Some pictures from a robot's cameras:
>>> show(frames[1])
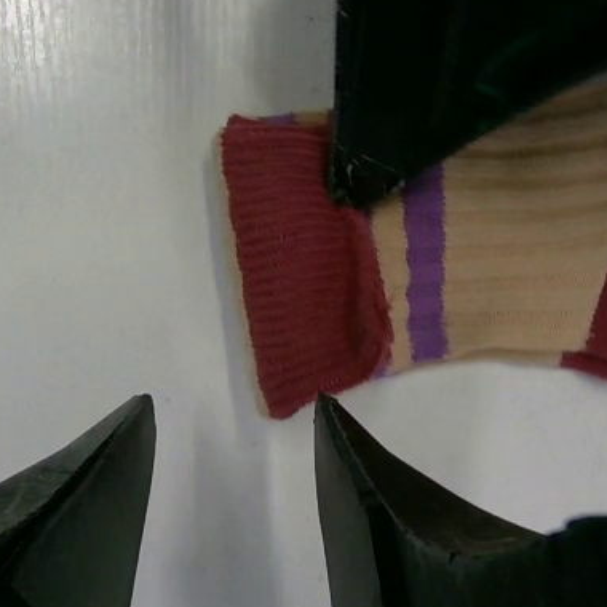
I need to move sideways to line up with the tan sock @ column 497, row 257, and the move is 3.0 inches to the right.
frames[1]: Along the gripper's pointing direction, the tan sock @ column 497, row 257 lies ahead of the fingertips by 2.2 inches.
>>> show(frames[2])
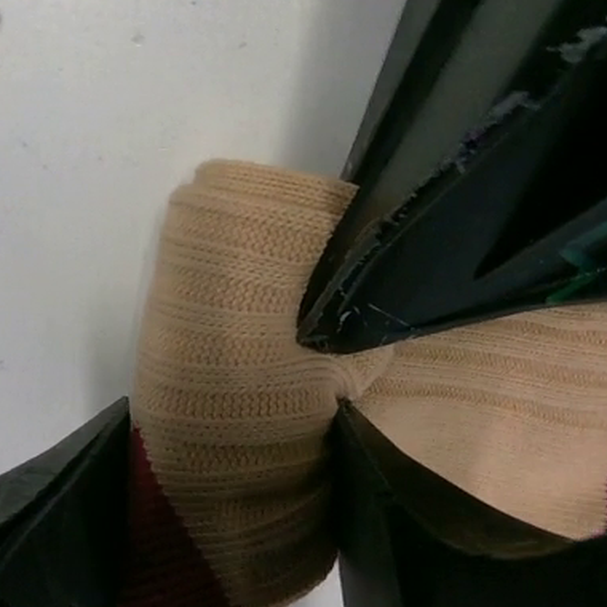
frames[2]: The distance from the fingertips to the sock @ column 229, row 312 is 1.5 inches.
